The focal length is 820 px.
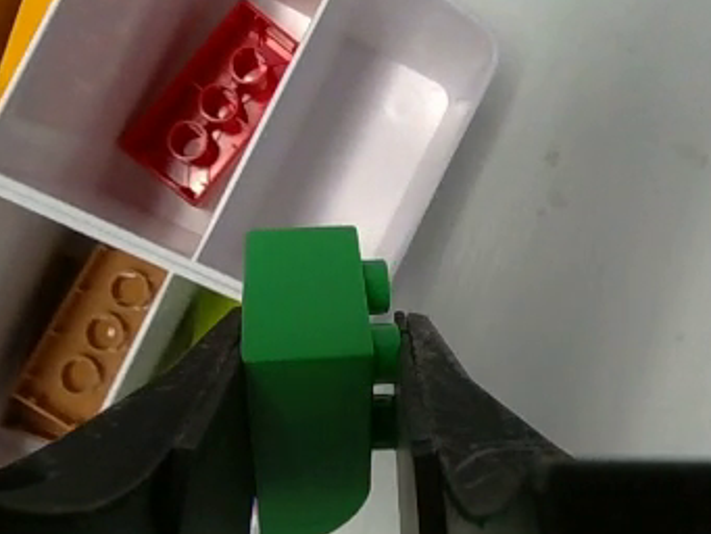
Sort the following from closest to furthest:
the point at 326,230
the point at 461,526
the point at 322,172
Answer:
the point at 461,526
the point at 326,230
the point at 322,172

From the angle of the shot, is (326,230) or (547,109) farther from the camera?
(547,109)

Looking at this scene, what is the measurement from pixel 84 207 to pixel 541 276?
0.169m

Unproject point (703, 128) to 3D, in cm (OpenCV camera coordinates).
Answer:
(12.9, -5.2, 30.1)

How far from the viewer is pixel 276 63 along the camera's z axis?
275 millimetres

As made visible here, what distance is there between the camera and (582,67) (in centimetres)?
29.8

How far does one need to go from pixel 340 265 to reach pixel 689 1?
230 mm

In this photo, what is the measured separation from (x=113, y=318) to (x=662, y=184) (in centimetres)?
20.0

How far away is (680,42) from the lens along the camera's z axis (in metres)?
0.300

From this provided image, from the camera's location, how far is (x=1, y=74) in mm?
220

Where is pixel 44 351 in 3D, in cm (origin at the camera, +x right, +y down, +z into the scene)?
(-10.1, 2.7, 26.7)

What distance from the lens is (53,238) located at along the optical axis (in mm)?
265

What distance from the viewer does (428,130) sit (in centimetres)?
29.3

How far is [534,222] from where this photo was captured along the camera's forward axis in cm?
29.9

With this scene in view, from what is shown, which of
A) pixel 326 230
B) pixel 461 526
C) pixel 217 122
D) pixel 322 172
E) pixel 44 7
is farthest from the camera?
pixel 322 172

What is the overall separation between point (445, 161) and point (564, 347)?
9.9 cm

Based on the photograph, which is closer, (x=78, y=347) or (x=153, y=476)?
(x=153, y=476)

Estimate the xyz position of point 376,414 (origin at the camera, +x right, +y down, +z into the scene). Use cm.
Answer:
(0.3, 2.4, 13.4)

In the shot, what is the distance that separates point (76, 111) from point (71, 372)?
0.095m

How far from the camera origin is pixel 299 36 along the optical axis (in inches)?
11.36

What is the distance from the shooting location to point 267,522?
144 millimetres

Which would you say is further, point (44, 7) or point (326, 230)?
point (44, 7)

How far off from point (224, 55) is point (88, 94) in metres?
0.067
